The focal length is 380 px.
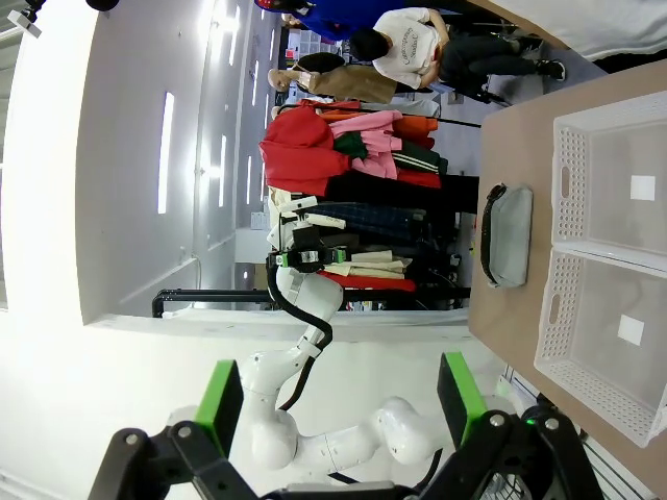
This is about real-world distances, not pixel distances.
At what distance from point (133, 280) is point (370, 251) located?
5.521 ft

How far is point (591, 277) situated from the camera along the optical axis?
0.528 m

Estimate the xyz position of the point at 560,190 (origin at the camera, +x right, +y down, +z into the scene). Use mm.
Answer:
(366, -106, 531)

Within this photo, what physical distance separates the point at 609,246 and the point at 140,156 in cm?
274.0

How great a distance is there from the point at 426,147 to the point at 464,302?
124.1 cm

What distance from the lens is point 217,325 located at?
2004mm

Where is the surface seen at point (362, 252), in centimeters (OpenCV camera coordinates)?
(14.6, -1.7, 196.6)

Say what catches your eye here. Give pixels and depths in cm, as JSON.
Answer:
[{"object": "pouch", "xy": [507, 251], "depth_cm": 74.5}]

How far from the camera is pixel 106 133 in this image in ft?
6.222

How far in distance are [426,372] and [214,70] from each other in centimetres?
380.6

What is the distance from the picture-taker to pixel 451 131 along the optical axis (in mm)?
2988

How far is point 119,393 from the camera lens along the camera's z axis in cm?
182.4

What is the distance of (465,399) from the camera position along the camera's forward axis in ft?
0.347

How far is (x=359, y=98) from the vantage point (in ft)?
9.585

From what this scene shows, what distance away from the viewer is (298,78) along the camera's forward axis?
286.8 centimetres

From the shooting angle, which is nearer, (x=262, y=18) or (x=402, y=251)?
(x=402, y=251)

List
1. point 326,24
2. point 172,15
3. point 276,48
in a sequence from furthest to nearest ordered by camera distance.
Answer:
point 276,48 > point 172,15 > point 326,24

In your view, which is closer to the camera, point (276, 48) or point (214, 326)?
point (214, 326)
